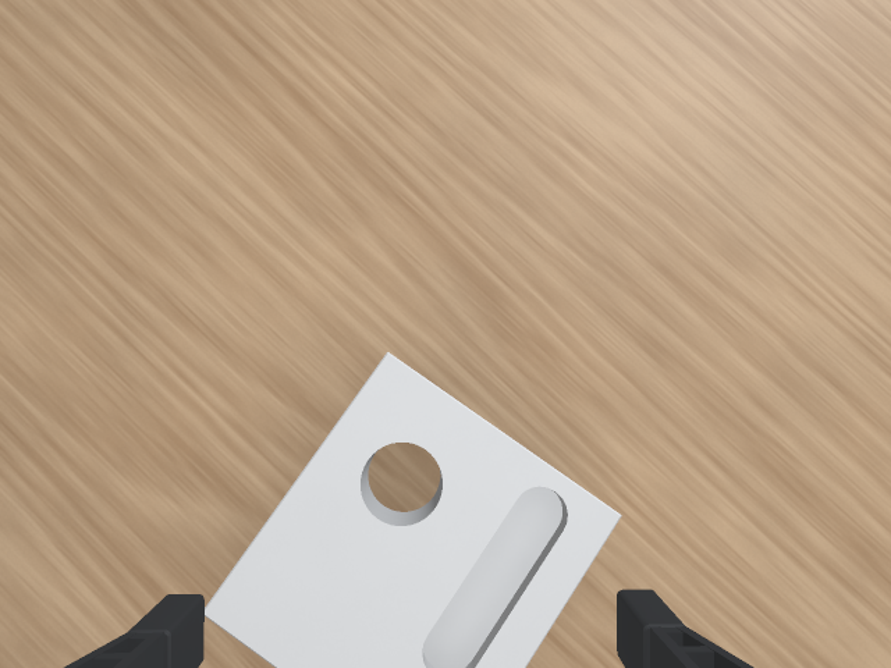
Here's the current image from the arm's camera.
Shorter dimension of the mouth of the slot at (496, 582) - 1.6 cm
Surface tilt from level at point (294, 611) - 0 deg
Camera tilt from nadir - 7 deg
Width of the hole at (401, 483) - 2.4 cm
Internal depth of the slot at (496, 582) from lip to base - 0.7 cm
